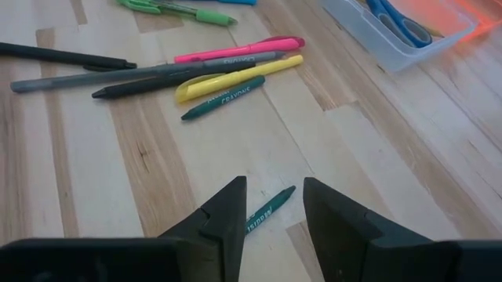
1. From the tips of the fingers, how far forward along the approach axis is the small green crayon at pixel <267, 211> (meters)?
Close to 0.056 m.
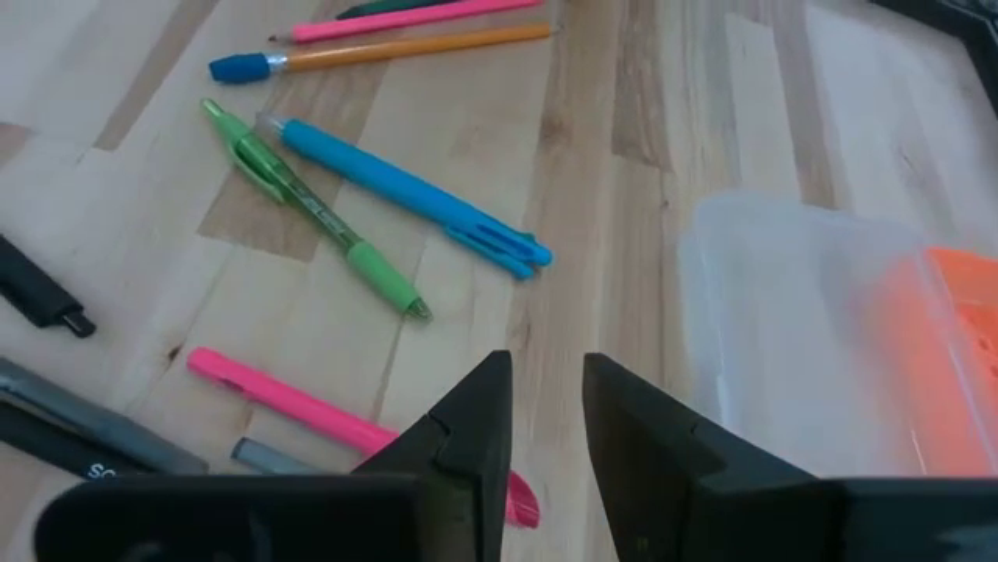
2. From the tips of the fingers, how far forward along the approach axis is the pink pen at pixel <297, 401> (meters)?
Close to 0.057 m.
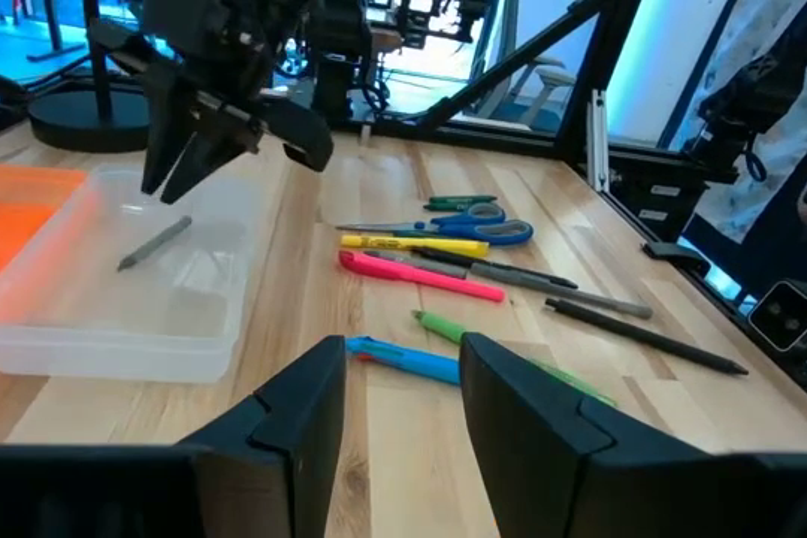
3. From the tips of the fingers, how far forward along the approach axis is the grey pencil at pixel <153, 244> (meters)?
Close to 0.274 m.
